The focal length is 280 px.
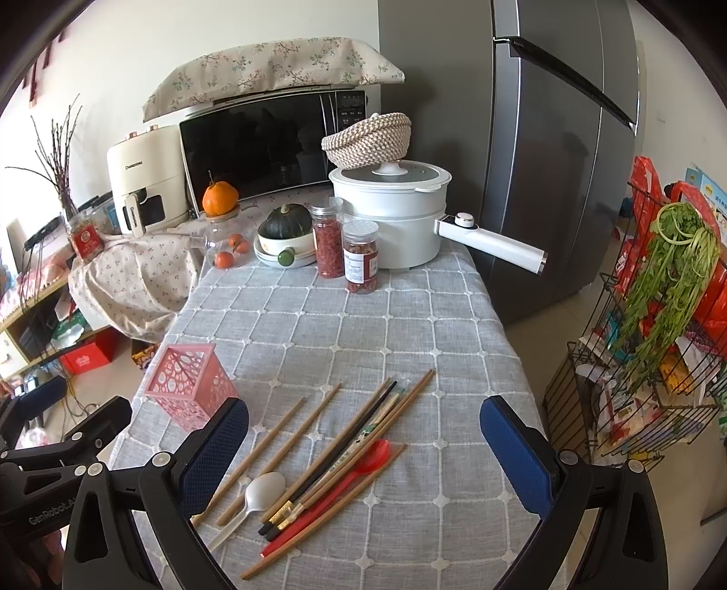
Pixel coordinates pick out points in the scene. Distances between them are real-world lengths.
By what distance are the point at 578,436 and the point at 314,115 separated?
34.59 inches

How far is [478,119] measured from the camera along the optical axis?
452 millimetres

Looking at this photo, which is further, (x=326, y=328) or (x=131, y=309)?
(x=131, y=309)

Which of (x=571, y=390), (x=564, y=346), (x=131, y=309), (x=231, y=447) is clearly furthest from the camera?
(x=564, y=346)

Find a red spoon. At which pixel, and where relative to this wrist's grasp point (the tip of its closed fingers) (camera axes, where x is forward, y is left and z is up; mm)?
[349, 481], offset (123, 17, -130)

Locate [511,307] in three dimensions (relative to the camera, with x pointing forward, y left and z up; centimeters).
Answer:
(74.6, -43.2, 3.6)

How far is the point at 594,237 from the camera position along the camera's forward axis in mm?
741

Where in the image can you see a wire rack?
[646, 362]

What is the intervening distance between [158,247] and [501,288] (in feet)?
2.951

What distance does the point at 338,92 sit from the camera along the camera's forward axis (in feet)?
1.599

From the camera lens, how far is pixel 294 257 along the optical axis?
1.583ft

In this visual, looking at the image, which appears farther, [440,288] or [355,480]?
[440,288]

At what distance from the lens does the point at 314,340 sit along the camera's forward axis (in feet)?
1.352

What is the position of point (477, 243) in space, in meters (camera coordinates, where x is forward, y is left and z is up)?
(0.443, -0.193, 0.131)

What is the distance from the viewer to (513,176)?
0.452 meters

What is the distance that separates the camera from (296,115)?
49.9cm

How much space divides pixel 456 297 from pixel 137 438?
56.1cm

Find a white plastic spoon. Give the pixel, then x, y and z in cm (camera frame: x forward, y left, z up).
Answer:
[253, 499], at (22.7, 11.5, -18.5)

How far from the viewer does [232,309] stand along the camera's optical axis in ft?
1.537

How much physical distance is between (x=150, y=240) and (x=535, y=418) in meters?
0.879

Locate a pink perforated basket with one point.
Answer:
[190, 386]
